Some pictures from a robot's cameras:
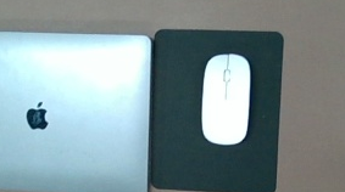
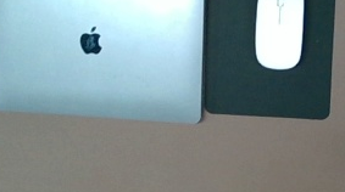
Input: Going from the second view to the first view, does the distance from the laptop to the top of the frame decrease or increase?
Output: increase
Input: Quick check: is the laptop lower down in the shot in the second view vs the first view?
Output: no
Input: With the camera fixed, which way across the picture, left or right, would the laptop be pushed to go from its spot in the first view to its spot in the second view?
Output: right
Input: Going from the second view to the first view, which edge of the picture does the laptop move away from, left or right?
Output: right
